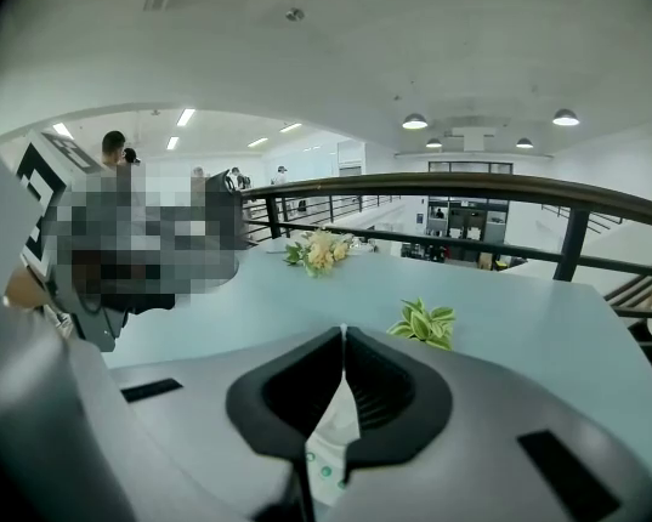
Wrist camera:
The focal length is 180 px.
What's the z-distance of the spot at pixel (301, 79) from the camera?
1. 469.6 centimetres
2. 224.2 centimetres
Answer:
2. 224.2 centimetres
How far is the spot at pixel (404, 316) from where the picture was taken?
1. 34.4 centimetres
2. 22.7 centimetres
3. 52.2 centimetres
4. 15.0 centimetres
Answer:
2. 22.7 centimetres
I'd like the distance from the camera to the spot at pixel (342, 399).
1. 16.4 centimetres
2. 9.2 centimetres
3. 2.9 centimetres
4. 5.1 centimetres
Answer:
1. 16.4 centimetres
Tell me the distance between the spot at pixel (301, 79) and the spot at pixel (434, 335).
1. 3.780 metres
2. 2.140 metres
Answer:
1. 3.780 metres
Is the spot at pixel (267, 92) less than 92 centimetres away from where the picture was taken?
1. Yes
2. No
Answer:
2. No
